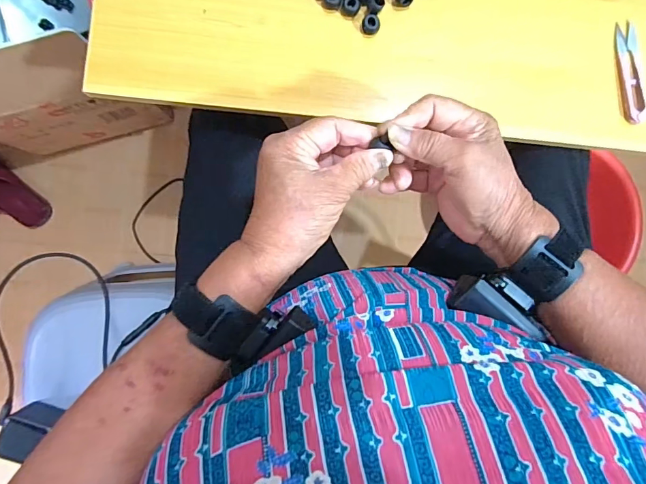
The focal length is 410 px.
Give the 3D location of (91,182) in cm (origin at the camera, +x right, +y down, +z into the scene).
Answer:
(-48.9, -12.9, 89.4)

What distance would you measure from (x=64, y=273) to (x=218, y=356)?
801mm

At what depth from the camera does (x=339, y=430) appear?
0.199 meters

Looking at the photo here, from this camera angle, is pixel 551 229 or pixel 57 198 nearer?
pixel 551 229

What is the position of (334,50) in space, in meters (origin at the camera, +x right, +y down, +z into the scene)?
(0.013, -0.186, 0.385)

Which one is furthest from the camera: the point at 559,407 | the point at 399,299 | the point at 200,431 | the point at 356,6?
the point at 356,6

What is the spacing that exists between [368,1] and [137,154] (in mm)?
693

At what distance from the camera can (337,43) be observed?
385mm

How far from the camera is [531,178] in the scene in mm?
399

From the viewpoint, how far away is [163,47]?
384 millimetres

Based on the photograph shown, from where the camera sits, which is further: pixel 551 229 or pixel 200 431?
pixel 551 229

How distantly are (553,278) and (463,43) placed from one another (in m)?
0.258

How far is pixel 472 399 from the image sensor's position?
20.3cm

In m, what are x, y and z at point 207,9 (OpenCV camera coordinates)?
(-0.110, -0.226, 0.389)

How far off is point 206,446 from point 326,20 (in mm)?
367

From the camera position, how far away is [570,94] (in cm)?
39.7

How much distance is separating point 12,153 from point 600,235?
1.211m

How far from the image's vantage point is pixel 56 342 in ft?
1.924

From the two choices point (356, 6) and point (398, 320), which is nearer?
point (398, 320)

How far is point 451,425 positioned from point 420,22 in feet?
1.181

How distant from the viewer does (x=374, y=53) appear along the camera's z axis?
38.5 cm

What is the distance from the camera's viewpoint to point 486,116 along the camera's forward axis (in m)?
0.291

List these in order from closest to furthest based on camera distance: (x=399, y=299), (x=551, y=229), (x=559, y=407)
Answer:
(x=559, y=407) < (x=551, y=229) < (x=399, y=299)
